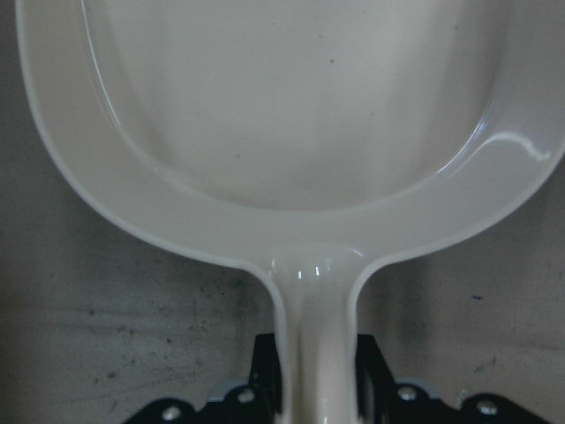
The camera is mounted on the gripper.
### closest to cam between the surface at (x=502, y=107) and the surface at (x=411, y=399)?
the surface at (x=411, y=399)

### closest to cam between the surface at (x=431, y=325) and the surface at (x=69, y=101)?
the surface at (x=69, y=101)

### Guess how far the surface at (x=200, y=336) is from the lens. Use mm. Roughly is fine.
approximately 243 mm

### The surface at (x=104, y=265) is how far from the surface at (x=431, y=325)? Use mm. Roughly is fine.
approximately 193 mm

